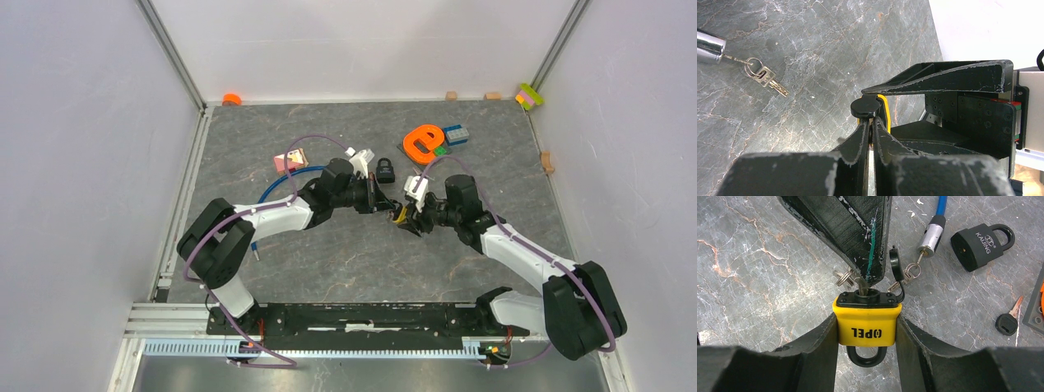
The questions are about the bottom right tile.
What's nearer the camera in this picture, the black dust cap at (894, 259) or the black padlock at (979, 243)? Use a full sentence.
Of the black dust cap at (894, 259) and the black padlock at (979, 243), the shallower in depth is the black dust cap.

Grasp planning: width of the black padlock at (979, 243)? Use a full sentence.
The black padlock at (979, 243) measures 5.1 cm across.

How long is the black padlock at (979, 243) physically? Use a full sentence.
The true length of the black padlock at (979, 243), not its pixel size, is 8.9 cm.

